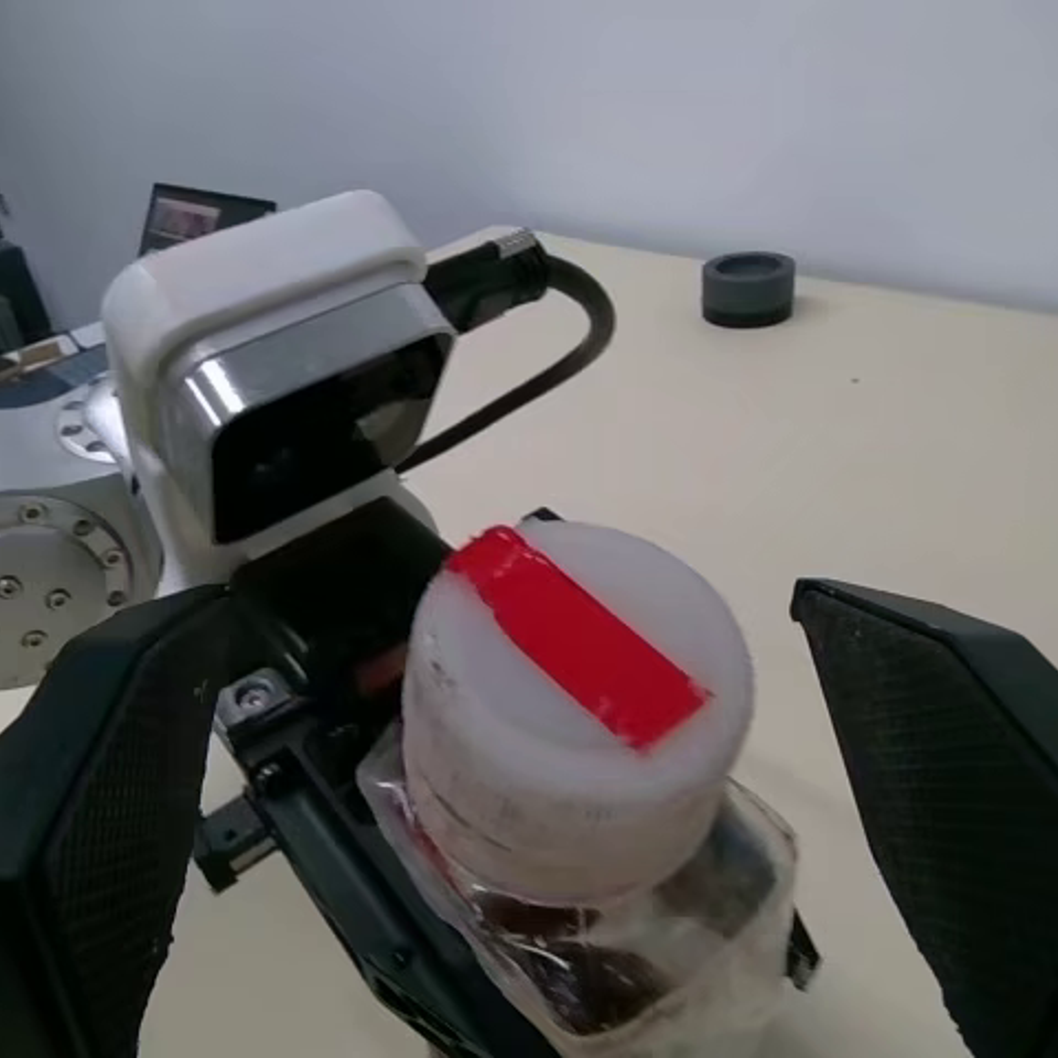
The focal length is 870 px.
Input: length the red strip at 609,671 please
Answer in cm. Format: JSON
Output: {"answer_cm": 3.6}
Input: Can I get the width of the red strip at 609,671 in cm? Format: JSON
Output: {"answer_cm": 1.1}
